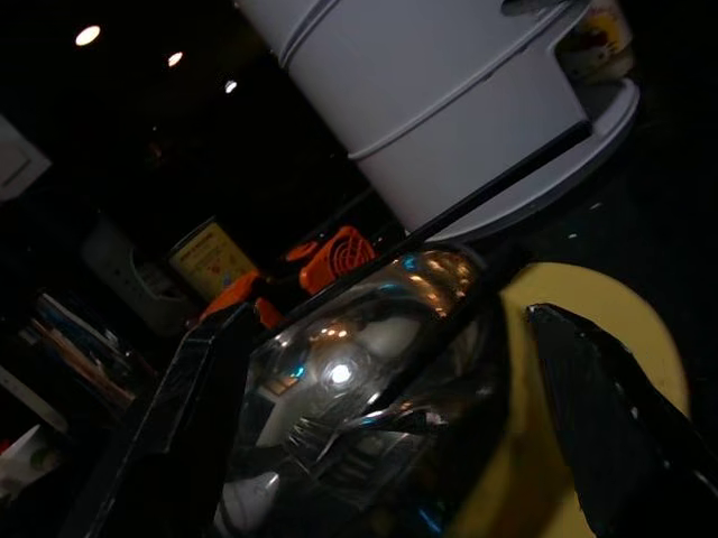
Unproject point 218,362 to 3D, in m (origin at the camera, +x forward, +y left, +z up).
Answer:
(0.081, 0.026, -0.017)

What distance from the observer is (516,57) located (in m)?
0.312

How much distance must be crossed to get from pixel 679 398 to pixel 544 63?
0.839 ft

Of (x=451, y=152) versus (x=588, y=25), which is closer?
(x=451, y=152)

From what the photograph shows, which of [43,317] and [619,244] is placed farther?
[43,317]

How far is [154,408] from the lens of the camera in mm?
70

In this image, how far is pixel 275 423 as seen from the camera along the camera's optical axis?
0.197m

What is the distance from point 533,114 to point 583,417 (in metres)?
0.290

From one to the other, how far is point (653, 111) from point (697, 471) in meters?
0.381

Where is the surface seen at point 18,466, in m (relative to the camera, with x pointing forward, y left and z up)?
(0.512, 0.388, -0.228)

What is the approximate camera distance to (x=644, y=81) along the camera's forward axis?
418 millimetres

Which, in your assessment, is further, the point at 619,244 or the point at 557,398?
the point at 619,244

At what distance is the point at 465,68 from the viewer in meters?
0.315

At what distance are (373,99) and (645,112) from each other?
0.221 m

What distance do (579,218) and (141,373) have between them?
0.366 m

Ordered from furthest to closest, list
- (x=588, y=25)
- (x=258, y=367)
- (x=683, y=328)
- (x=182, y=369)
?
(x=588, y=25) → (x=258, y=367) → (x=683, y=328) → (x=182, y=369)

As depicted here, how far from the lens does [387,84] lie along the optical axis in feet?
1.089

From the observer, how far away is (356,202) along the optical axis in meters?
0.585

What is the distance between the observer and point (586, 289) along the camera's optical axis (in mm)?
211

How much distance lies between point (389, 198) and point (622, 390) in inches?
13.97

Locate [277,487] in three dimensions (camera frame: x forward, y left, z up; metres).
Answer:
(0.173, 0.033, -0.085)

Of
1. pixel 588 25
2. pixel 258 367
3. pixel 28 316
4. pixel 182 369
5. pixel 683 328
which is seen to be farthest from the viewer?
pixel 588 25

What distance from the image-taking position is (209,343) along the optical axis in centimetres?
8.1
